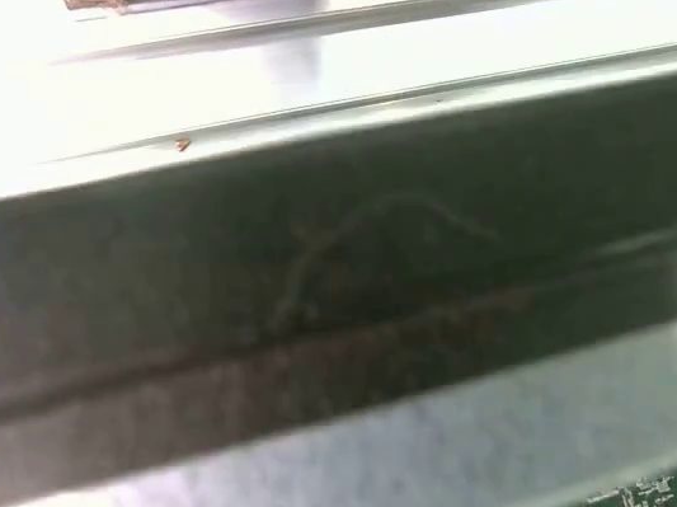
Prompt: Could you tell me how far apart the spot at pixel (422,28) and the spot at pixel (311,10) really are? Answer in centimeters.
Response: 5.0 cm

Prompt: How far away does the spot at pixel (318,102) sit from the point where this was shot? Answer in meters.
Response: 0.215 m

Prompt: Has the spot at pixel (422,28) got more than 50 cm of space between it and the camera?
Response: Nope

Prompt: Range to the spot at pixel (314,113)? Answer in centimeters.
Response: 21.5 cm

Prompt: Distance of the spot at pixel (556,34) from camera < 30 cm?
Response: Yep

